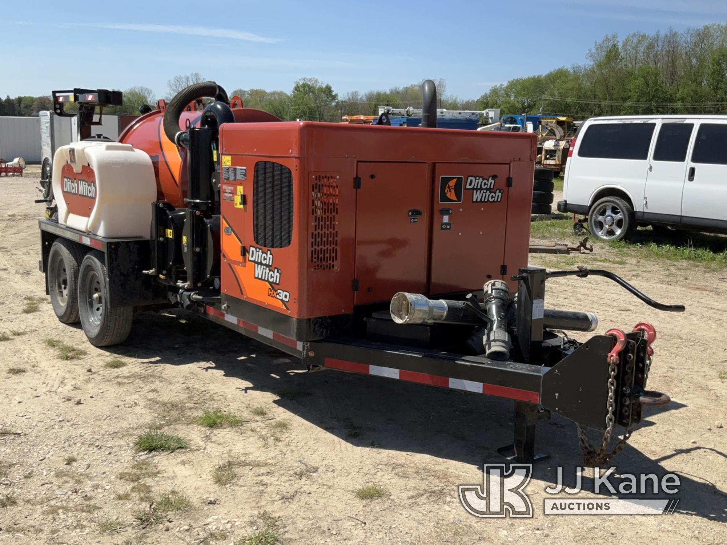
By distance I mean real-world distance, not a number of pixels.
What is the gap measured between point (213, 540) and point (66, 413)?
7.40ft

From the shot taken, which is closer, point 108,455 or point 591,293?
point 108,455

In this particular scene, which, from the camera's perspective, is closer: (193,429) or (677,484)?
(677,484)

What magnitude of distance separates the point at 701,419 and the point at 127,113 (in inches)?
1788

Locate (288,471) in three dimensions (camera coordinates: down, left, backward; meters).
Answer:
(1.23, 0.46, -4.44)

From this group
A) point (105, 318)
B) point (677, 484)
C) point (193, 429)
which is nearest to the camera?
point (677, 484)

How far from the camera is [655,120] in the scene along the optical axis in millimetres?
12305

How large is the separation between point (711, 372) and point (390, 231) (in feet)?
11.2

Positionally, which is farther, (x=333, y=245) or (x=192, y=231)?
(x=192, y=231)

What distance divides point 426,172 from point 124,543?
3050 millimetres

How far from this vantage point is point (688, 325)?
25.8ft

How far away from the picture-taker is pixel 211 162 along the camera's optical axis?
5922 millimetres

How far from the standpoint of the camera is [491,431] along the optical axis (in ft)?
16.8

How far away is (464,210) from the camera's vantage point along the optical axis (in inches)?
211

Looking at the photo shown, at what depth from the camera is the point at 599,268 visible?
442 inches

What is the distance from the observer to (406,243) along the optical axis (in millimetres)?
5117

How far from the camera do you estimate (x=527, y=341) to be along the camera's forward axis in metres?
4.45

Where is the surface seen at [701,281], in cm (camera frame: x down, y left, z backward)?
(12, -484, -1032)

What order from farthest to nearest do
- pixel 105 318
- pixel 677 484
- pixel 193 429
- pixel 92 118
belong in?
pixel 92 118
pixel 105 318
pixel 193 429
pixel 677 484

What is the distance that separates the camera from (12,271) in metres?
10.6

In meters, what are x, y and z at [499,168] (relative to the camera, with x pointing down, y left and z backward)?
(-0.79, -1.04, -5.50)

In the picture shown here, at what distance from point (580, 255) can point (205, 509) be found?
9.51m

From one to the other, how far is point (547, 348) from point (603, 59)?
2739 inches
